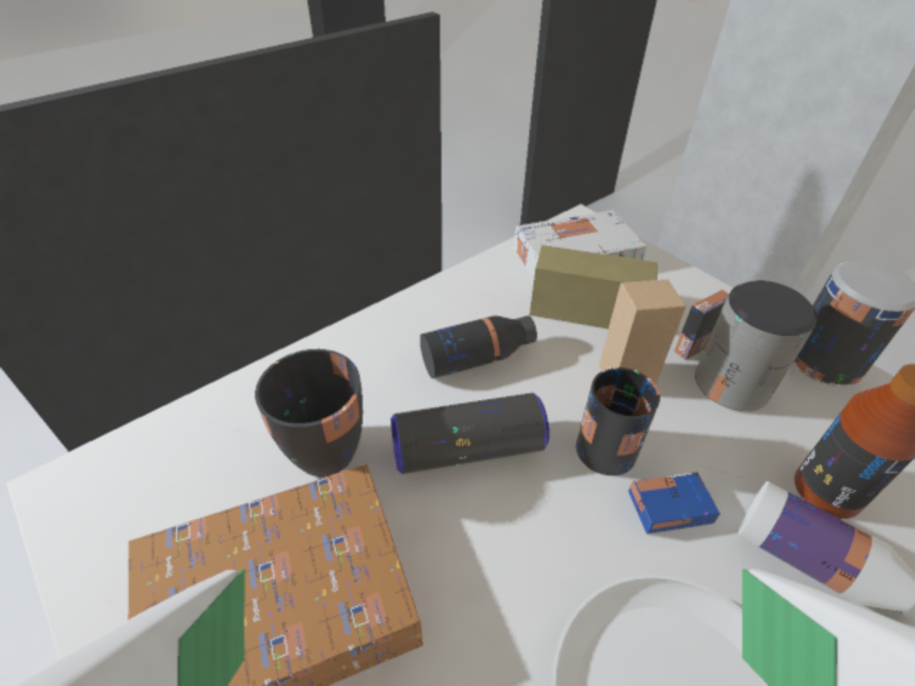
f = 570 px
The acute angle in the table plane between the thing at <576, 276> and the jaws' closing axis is 15°.
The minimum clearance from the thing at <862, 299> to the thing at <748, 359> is 41 mm.
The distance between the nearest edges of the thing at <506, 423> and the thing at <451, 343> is 52 mm.
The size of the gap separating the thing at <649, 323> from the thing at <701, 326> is 43 mm.
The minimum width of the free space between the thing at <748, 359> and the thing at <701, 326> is 12 mm.
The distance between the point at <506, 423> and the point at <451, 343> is 112 mm.
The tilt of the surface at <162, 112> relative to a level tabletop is 90°.
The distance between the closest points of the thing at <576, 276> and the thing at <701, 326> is 38 mm.
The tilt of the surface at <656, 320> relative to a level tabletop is 90°.
